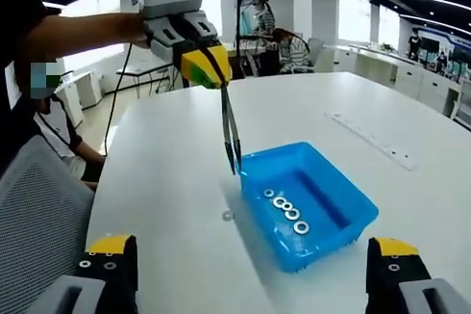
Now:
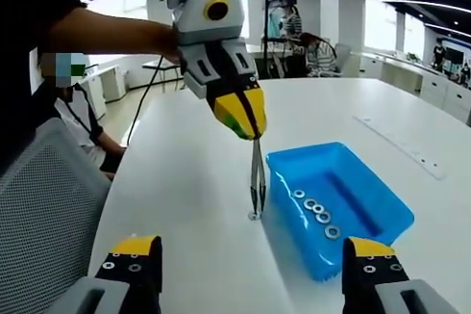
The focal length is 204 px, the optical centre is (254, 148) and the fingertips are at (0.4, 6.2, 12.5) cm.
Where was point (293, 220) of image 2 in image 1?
[263, 218]
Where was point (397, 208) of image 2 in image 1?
[362, 203]
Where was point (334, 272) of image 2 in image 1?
[303, 264]
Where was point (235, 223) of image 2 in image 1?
[211, 226]
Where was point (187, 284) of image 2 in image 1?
[169, 285]
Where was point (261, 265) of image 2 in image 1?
[237, 262]
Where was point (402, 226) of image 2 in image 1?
[367, 220]
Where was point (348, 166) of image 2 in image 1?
[315, 164]
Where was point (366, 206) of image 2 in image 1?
[334, 202]
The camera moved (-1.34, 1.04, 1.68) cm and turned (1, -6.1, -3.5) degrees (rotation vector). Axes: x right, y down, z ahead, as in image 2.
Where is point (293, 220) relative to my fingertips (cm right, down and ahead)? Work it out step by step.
In image 1: (263, 218)
Lens distortion: too large to triangulate
Depth by eye ≈ 20.5 cm
Right of the camera ≈ 4.2 cm
Down from the camera ≈ 7.6 cm
Offset = (right, down, depth) - fingertips = (4.2, 7.6, 20.5) - (0.4, 6.2, 12.5) = (3.8, 1.4, 8.0) cm
Between the fingers? no
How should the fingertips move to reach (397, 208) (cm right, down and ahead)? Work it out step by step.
In image 1: (362, 203)
Lens distortion: too large to triangulate
Depth by eye ≈ 17.8 cm
Right of the camera ≈ 15.9 cm
Down from the camera ≈ 6.6 cm
Offset = (right, down, depth) - fingertips = (15.9, 6.6, 17.8) - (0.4, 6.2, 12.5) = (15.5, 0.4, 5.3) cm
Between the fingers? no
